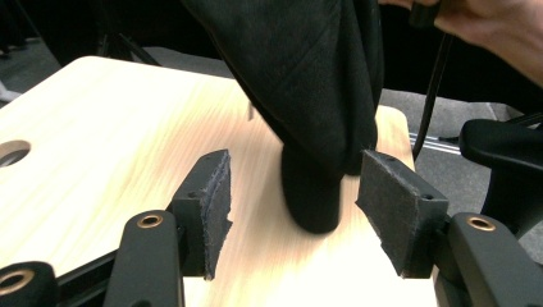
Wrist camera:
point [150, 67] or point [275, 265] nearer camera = point [275, 265]
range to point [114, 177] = 0.337 metres
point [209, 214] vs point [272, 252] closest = point [209, 214]
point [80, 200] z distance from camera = 0.312 metres
